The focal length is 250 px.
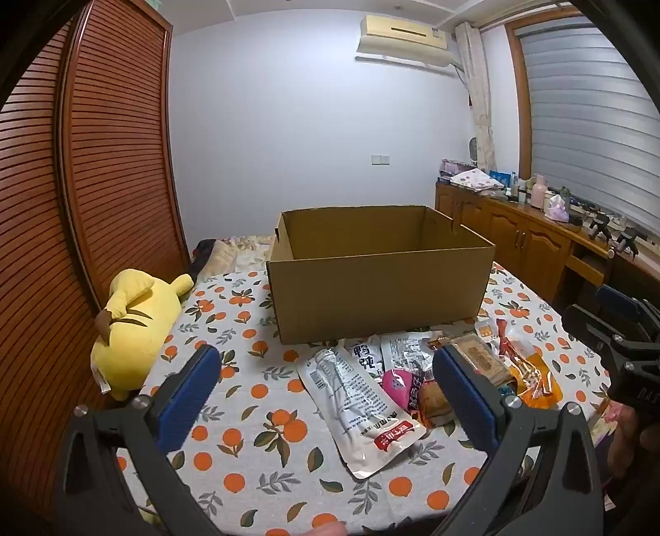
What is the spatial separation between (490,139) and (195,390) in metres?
2.459

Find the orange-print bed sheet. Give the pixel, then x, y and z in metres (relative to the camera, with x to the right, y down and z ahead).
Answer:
(264, 462), at (-0.058, 0.172, 0.179)

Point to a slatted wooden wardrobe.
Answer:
(82, 185)

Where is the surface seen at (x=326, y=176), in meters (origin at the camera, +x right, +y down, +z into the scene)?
(-0.012, -0.839, 2.082)

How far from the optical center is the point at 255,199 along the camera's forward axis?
6.800 ft

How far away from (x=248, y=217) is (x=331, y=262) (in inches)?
80.79

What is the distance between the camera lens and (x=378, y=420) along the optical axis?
0.205 meters

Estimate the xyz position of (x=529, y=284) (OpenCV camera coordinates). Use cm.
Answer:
(126.3, 6.7, 122.9)

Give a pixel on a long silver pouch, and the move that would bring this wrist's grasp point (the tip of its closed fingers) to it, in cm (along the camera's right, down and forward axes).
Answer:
[358, 400], offset (3.0, 8.8, 9.4)

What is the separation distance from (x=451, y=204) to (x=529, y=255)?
99.3cm

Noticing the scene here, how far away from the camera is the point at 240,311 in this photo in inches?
15.63

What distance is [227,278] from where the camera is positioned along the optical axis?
50.2cm

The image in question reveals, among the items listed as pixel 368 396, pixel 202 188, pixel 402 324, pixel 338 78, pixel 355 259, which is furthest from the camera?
pixel 202 188

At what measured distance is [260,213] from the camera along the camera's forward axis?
2140 millimetres

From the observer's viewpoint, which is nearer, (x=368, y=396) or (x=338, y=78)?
(x=368, y=396)

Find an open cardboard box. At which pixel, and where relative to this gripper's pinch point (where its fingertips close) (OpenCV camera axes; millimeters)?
(379, 280), offset (60, -27, 162)

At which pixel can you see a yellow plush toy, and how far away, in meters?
(132, 329), 0.411 meters

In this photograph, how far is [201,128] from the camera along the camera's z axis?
169.3 cm

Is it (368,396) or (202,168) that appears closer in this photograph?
(368,396)

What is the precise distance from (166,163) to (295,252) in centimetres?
99.6

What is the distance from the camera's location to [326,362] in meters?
0.275

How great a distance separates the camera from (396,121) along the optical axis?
6.254ft
